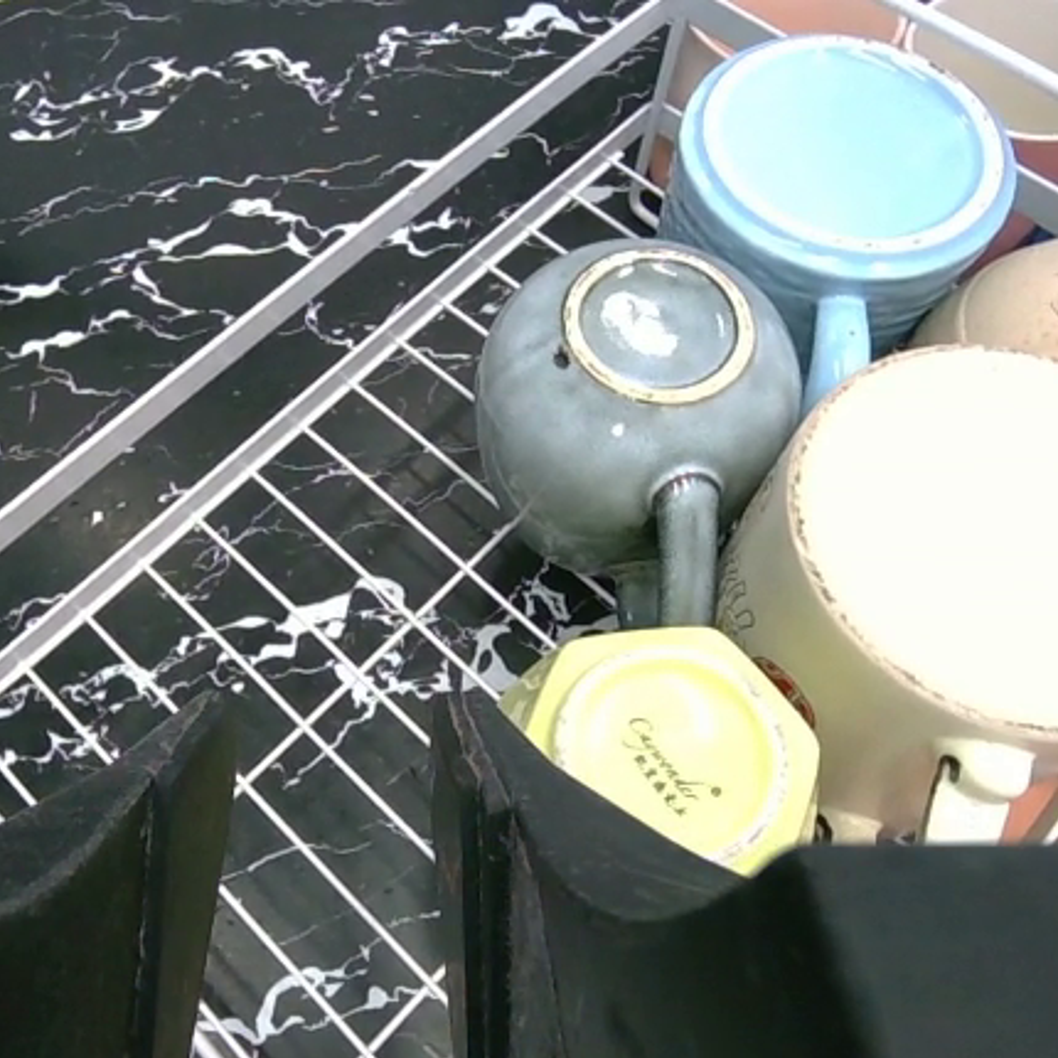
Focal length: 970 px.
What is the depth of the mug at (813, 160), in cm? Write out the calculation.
Physical size ≈ 10.2 cm
Edge pixels: (729, 61), (933, 303)
Size in pixels = √((933 - 729)² + (303 - 61)²) = 317 px
Depth = focal length × physical size / size in pixels = 970 × 10.2 / 317 = 31.2 cm
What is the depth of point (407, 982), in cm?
32.6
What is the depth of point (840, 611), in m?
0.208
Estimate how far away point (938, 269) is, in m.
0.281
